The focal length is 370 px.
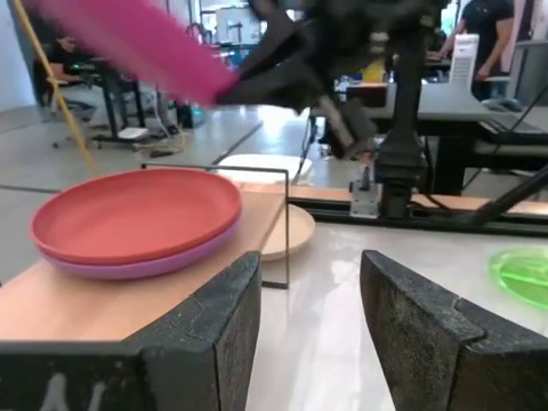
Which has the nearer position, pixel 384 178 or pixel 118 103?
pixel 384 178

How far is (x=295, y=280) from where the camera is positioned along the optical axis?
1.878 ft

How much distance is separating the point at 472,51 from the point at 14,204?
146.01 inches

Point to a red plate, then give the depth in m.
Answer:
[134,211], 0.403 m

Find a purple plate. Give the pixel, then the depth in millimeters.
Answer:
[158, 265], 297 millimeters

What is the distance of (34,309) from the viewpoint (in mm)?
287

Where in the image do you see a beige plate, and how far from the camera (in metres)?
(297, 232), 0.678 metres

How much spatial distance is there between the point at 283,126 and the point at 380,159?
13.416ft

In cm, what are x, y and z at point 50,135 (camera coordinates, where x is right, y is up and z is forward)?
(-277.2, 87.1, 460.5)

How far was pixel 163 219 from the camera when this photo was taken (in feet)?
1.296

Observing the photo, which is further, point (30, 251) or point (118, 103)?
point (118, 103)

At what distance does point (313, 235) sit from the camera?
696 mm

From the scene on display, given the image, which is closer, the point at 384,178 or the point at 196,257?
the point at 196,257

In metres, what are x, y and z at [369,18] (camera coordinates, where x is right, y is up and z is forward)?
(0.072, 0.141, 0.277)

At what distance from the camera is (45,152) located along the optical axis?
3.989 meters

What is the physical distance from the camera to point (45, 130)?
15.701 ft

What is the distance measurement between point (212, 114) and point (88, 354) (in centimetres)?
546.4

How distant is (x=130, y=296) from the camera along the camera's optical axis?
30.2 centimetres

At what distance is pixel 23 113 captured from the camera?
5392 millimetres

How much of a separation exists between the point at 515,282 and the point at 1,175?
4066 mm
